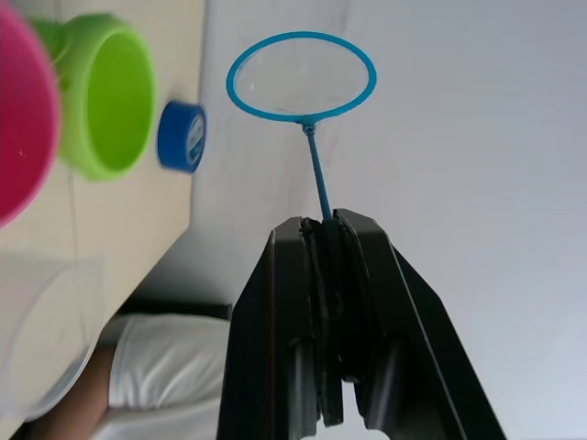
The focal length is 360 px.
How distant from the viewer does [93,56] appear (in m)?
0.22

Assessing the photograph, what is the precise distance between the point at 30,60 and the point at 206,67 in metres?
0.45

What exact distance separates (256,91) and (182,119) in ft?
1.08

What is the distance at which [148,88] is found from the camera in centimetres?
28.5

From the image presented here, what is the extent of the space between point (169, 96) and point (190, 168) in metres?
0.10

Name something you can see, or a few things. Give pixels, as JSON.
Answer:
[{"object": "net", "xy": [302, 75]}]

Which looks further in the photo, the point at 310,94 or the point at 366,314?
the point at 310,94

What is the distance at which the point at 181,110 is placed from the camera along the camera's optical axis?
490mm

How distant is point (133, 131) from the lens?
29.6cm

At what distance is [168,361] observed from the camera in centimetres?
67.8

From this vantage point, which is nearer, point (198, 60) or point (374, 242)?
point (374, 242)

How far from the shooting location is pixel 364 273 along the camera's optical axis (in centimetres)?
6.6

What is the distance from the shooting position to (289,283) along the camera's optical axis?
0.215 feet

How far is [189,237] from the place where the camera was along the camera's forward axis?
0.73 meters

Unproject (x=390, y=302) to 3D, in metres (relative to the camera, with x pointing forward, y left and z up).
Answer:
(0.062, -0.016, -0.015)

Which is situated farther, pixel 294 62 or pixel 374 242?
pixel 294 62

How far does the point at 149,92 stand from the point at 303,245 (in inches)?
10.47

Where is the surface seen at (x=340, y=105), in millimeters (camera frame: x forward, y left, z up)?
(170, -22, 53)
